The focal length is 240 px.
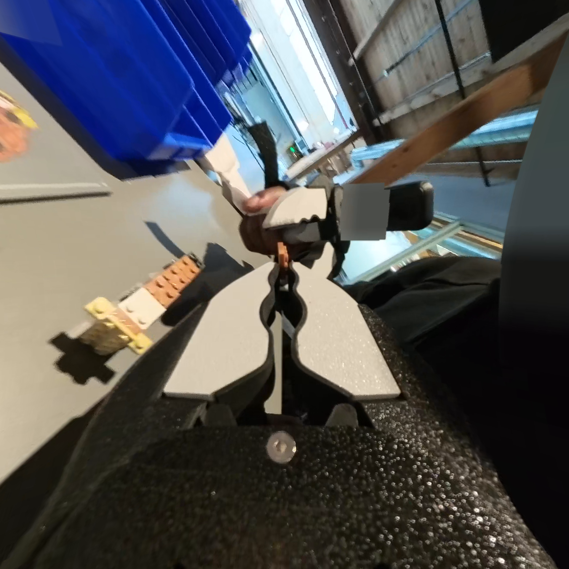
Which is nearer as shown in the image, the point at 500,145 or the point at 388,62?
the point at 500,145

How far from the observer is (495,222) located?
8.454 feet

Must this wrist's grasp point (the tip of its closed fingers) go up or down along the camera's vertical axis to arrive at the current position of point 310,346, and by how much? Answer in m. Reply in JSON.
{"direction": "down", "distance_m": 0.031}

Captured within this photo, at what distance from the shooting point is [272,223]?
0.16m

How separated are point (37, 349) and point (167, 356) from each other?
3.07 inches

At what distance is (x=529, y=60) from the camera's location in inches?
53.21

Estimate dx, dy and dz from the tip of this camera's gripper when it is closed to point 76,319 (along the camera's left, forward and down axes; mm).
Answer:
(107, -20, 29)

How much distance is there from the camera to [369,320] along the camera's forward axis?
87 mm

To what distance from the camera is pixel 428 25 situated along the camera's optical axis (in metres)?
3.09

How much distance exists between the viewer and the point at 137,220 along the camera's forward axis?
20.6 cm

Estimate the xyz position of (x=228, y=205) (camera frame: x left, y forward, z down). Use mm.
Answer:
(113, 480, -158)

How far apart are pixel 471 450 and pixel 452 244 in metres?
3.84

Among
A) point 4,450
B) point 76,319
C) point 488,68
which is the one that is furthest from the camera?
point 488,68

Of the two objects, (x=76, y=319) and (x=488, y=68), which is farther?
(x=488, y=68)

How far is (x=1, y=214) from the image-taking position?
0.387ft

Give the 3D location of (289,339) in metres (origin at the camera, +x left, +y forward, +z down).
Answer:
(-0.008, 0.387, 0.089)

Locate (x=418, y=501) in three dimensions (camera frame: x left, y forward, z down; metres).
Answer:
(-0.024, 0.042, 0.038)

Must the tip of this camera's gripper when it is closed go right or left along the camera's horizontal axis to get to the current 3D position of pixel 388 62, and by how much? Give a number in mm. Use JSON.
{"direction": "right", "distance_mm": 1799}

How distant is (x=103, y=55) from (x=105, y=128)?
50mm

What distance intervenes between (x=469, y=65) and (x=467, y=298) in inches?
160.52

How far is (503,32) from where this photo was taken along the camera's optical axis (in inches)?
55.27

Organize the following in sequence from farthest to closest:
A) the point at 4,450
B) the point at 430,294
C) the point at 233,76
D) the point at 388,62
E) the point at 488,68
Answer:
the point at 388,62 → the point at 488,68 → the point at 233,76 → the point at 430,294 → the point at 4,450

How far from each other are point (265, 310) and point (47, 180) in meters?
0.16

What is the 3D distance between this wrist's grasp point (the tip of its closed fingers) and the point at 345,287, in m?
0.36

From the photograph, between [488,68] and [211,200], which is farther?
[488,68]

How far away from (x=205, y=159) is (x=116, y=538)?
0.50 meters

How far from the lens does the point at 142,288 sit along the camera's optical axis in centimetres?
13.3
